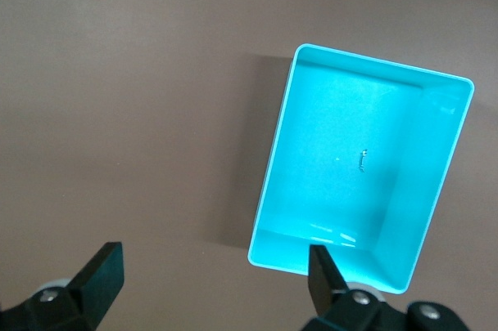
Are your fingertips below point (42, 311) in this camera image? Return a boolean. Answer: False.
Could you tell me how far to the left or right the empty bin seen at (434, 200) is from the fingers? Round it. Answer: 11 in to the right or so.
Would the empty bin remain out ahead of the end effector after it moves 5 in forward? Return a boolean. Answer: True
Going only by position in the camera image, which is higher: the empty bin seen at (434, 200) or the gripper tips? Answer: The empty bin seen at (434, 200) is higher in the camera image.
